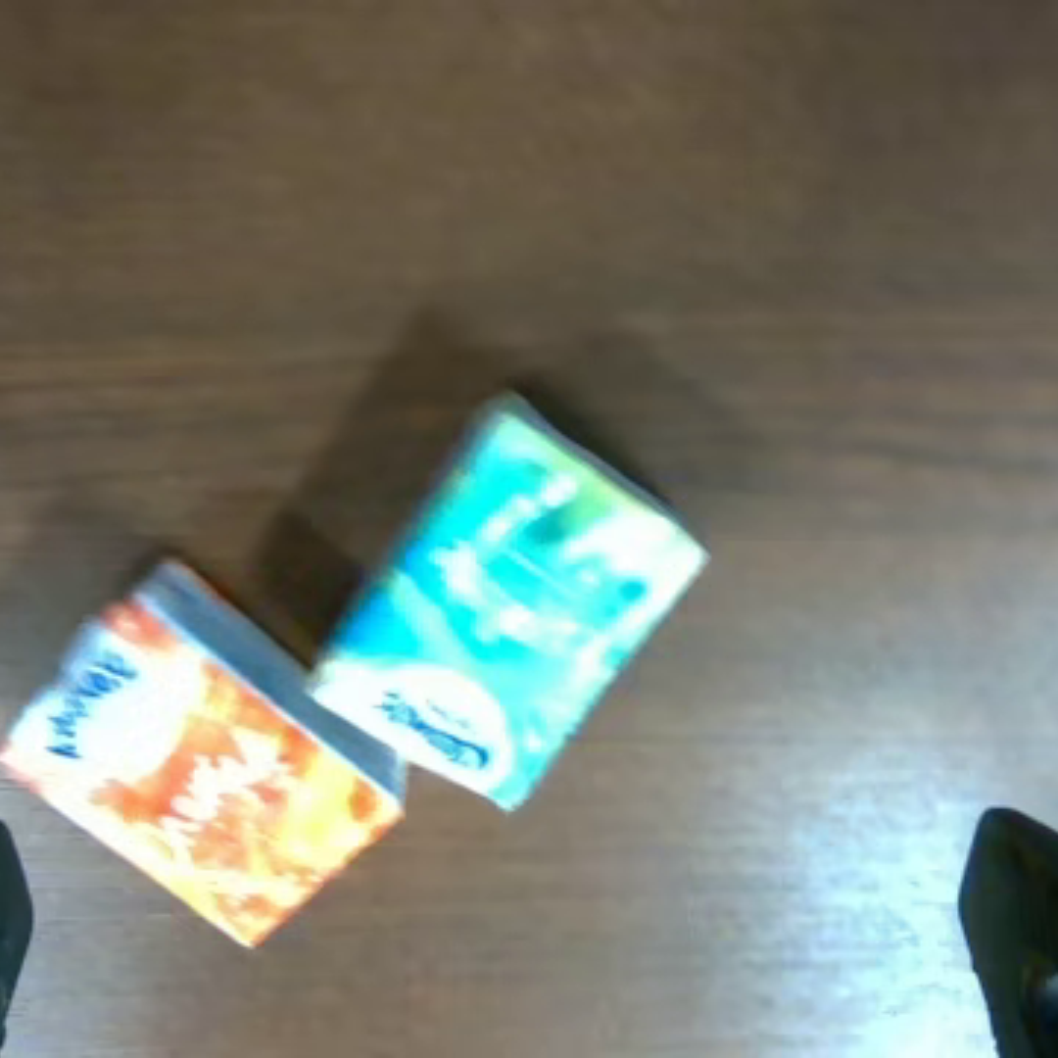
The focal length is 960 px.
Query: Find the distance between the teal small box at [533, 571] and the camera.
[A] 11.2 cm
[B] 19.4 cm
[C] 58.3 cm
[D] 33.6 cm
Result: B
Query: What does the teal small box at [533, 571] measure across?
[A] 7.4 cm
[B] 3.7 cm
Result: A
